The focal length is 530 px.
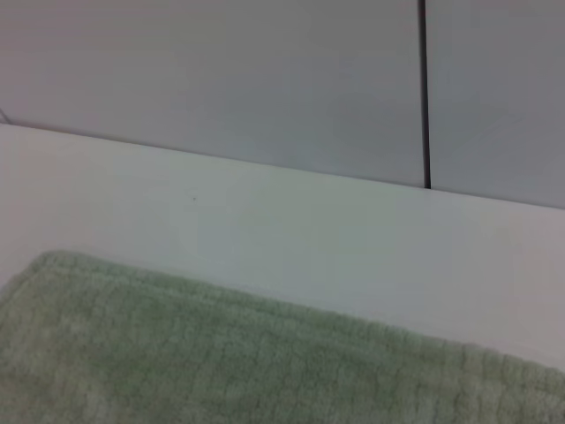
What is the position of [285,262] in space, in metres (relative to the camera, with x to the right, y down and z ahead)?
(-0.002, 0.029, 0.314)

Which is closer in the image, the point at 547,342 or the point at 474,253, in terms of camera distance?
the point at 547,342

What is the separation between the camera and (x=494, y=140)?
11.13 inches

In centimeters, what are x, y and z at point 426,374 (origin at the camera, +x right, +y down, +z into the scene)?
(6.3, 7.3, 24.5)

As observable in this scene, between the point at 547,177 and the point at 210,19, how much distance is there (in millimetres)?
202

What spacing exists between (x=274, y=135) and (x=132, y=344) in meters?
0.155

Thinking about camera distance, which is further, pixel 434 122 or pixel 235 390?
pixel 434 122

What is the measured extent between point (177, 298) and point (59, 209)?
143 millimetres

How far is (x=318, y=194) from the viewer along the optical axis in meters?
0.347

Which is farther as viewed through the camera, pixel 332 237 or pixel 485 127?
pixel 332 237

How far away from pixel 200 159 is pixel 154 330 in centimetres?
14.8

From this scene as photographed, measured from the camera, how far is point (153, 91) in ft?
1.206

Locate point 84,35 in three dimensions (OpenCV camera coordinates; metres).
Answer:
(-0.133, -0.116, 0.353)

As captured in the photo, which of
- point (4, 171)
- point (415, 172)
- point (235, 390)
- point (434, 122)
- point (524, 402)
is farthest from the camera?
point (4, 171)

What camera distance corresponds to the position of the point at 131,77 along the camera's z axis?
36.5cm

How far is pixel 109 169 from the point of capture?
41.0cm

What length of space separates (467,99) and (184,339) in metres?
0.190

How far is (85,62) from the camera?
374 millimetres

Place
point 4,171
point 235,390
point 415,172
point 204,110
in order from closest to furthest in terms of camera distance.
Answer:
point 235,390, point 415,172, point 204,110, point 4,171

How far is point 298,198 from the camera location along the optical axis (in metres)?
0.348

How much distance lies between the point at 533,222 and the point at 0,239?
1.139 ft

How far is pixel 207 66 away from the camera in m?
0.327

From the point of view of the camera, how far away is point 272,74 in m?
0.310
